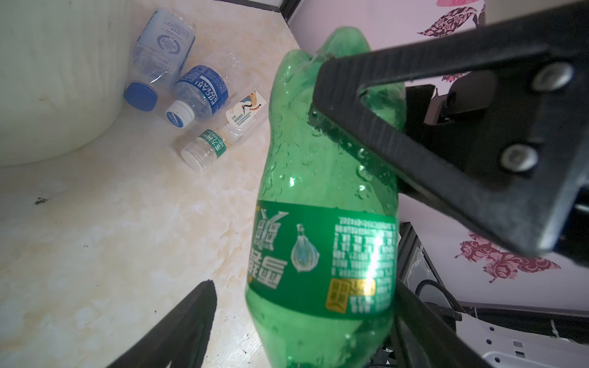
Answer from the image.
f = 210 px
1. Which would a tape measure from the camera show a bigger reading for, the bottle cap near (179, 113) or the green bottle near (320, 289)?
The bottle cap
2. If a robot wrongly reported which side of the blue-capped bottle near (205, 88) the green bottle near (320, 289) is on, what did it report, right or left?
Left
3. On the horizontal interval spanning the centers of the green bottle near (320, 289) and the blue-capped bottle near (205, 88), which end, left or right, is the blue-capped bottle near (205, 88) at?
Left
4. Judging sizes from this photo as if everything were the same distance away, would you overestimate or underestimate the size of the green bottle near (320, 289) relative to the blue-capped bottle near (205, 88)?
Overestimate
